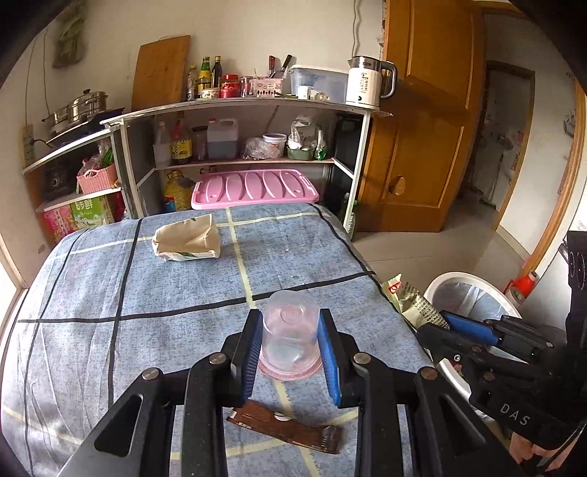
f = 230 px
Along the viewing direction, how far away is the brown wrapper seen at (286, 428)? approximately 14.2 centimeters
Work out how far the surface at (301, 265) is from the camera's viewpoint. approximately 29.5 centimeters
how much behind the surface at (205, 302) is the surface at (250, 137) approximately 87.9 centimeters
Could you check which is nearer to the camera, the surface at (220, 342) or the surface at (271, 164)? the surface at (220, 342)
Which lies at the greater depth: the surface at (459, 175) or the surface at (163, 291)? the surface at (459, 175)
